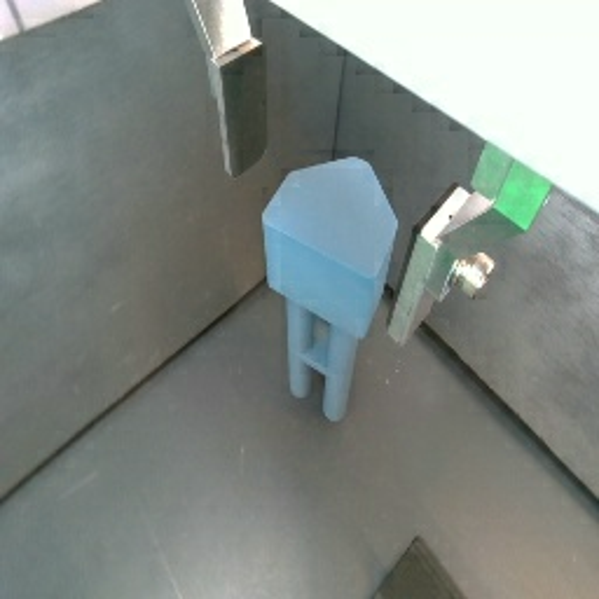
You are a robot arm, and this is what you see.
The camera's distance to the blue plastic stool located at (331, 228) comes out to 18 centimeters.
